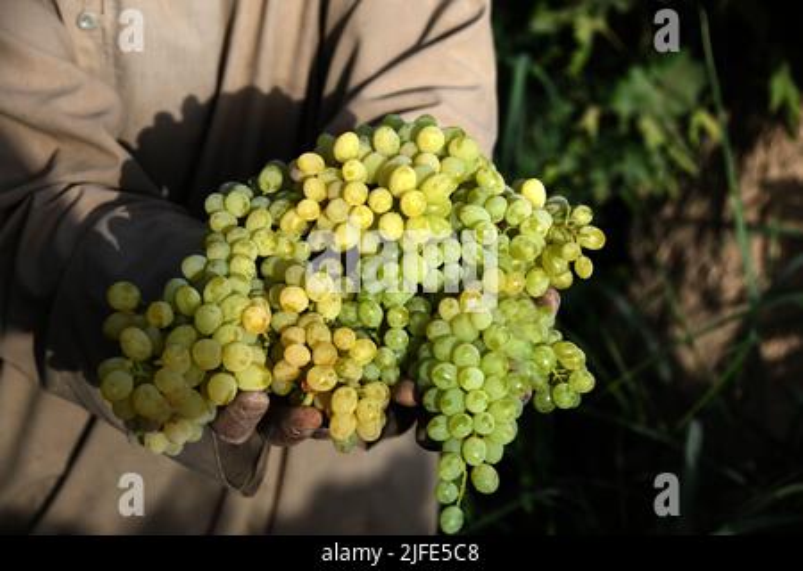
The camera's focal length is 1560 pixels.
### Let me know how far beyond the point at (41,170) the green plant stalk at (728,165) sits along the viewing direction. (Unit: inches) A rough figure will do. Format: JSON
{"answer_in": 20}

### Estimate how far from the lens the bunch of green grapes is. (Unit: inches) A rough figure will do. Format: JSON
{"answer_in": 36}

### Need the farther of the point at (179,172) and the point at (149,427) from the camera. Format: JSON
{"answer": "point at (179,172)"}

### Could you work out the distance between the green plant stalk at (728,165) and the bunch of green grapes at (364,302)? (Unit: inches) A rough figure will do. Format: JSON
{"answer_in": 30}

